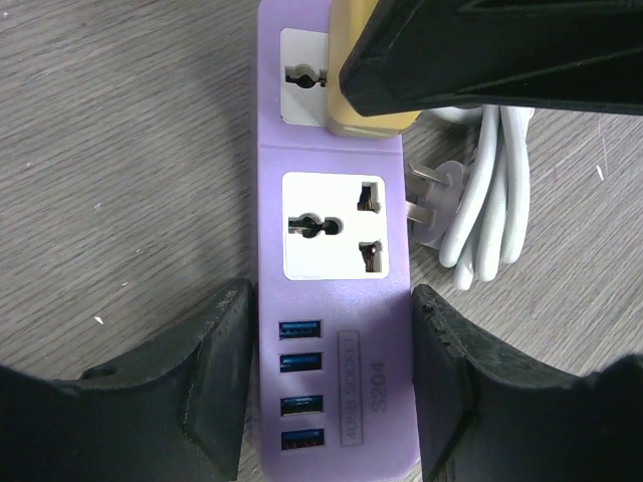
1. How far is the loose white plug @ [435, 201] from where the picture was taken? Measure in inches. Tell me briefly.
6.8 inches or so.
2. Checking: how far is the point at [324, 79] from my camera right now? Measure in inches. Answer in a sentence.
It's 5.6 inches away.
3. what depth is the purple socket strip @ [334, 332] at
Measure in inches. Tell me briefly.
About 5.1 inches from the camera.
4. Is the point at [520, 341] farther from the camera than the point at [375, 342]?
Yes.
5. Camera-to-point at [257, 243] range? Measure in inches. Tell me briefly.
Roughly 5.2 inches.
